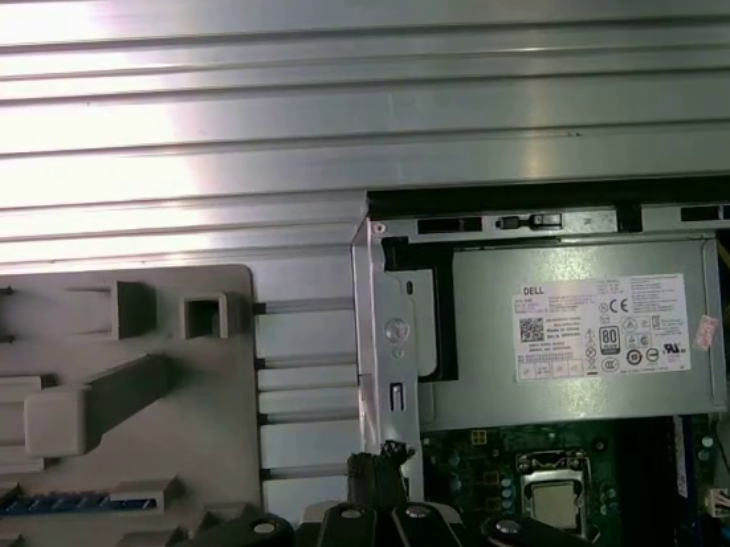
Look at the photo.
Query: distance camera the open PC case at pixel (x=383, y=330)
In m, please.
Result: Maybe 0.211m.
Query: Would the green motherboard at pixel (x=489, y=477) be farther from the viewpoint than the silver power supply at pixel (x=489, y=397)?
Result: yep
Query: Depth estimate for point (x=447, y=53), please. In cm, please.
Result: 39.0cm, roughly.
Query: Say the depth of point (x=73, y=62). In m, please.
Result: The depth is 0.373m.
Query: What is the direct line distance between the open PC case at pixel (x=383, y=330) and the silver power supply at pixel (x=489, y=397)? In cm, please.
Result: Looks like 5.7cm.
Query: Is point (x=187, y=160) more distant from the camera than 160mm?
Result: yep
